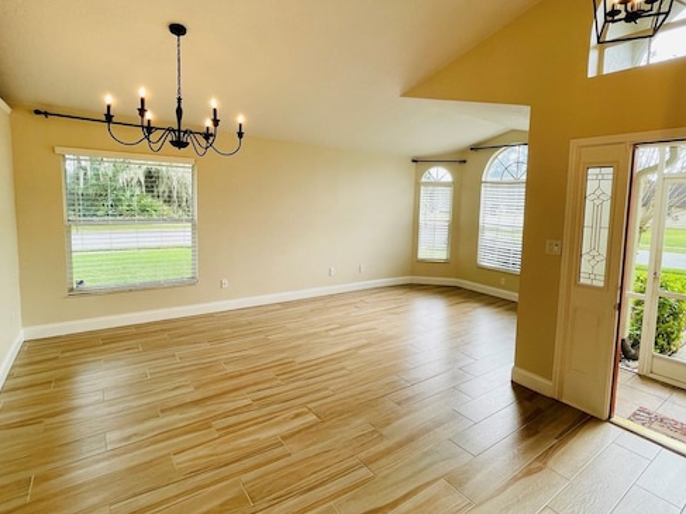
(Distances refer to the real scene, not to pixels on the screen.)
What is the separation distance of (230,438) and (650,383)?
12.4 ft

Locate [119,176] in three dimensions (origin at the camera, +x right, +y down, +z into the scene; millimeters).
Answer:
(-2652, -981, 4634)

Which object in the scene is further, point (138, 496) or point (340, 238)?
point (340, 238)

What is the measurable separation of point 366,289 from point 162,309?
331cm

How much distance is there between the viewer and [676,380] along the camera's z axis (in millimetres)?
3310

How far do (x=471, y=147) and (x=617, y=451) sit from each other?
534cm

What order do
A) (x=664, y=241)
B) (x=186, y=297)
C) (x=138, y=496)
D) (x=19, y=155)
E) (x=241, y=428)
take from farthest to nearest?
(x=186, y=297)
(x=19, y=155)
(x=664, y=241)
(x=241, y=428)
(x=138, y=496)

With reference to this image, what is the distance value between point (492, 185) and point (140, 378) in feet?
19.1

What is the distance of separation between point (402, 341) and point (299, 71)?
315 cm

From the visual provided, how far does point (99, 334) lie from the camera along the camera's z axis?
4.56m

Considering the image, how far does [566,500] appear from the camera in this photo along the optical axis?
2066 millimetres

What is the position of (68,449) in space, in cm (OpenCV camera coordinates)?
(-174, 122, 261)

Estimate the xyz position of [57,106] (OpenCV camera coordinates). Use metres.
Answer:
(-3.05, -1.64, 4.18)

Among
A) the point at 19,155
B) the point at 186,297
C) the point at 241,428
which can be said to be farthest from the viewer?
the point at 186,297

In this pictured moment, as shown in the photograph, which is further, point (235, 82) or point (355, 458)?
point (235, 82)

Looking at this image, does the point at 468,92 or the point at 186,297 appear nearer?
the point at 468,92

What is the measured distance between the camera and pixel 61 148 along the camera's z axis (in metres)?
4.24

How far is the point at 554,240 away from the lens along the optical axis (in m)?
2.97

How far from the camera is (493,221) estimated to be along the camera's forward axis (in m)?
6.39

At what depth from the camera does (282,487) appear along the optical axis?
224cm

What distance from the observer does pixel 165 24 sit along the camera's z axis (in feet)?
9.53

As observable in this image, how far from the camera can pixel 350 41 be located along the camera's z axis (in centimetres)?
323

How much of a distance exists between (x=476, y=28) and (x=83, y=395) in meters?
4.59
